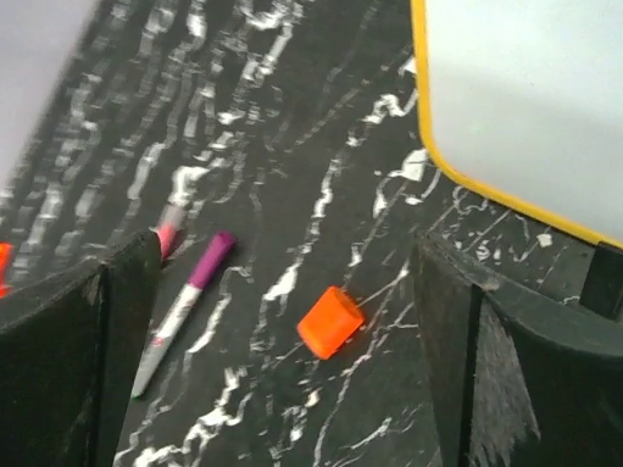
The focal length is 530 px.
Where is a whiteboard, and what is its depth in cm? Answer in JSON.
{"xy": [619, 0], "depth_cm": 15.6}
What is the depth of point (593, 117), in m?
0.184
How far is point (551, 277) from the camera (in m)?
0.242
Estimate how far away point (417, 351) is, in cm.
27.0
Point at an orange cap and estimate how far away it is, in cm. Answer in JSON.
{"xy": [333, 320], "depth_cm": 28.7}
